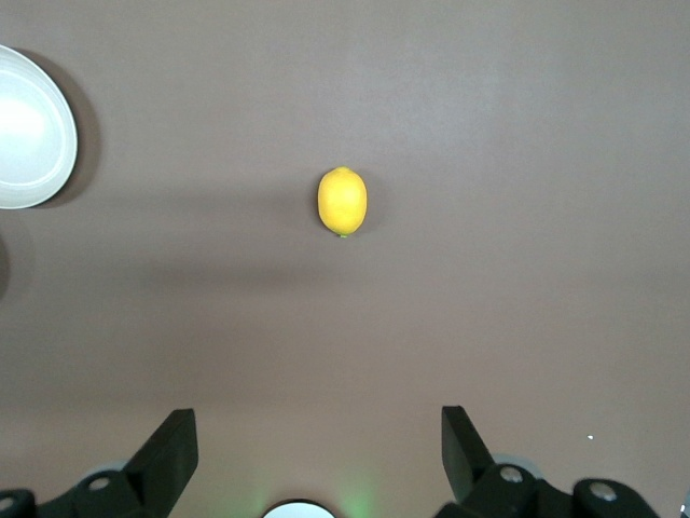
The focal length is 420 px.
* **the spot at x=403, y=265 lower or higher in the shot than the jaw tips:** higher
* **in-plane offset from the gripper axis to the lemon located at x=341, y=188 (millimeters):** right 6, up 106
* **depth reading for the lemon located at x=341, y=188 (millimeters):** 496
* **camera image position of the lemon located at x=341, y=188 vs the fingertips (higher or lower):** higher
